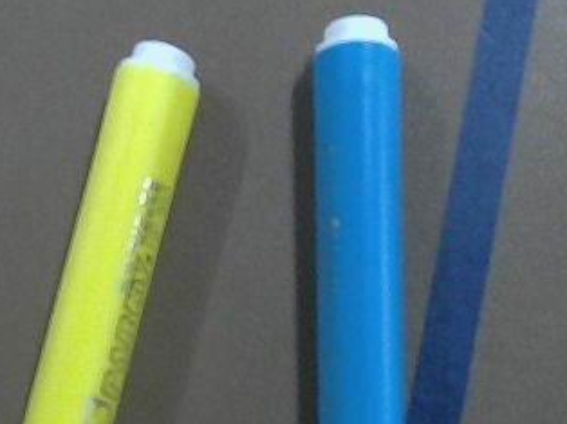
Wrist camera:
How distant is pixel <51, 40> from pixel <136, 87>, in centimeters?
2.7

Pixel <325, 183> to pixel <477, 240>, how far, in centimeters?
3.3

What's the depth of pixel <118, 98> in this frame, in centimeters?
15.1

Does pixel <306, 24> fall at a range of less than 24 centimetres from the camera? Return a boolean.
True

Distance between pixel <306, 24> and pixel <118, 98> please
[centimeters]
4.0

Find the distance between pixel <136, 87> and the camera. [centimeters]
14.9

